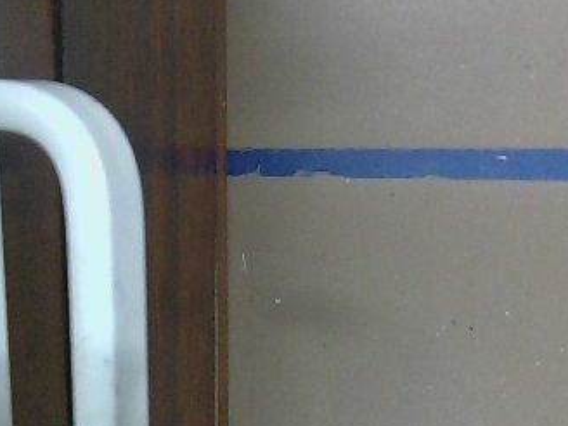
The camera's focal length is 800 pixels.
How far is point <565, 300> from me, looking through this camera? Tell me briefly.
It's 25.7 cm away.
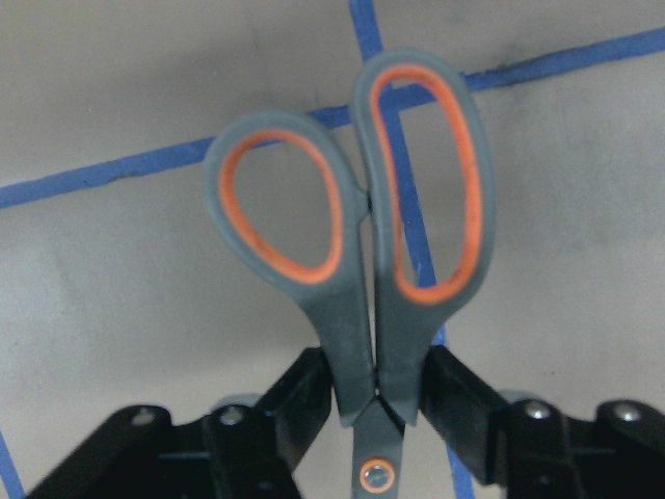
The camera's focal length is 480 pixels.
How far is point <24, 89> from me, looking through this camera? Tell me briefly.
It's 22.1 cm away.
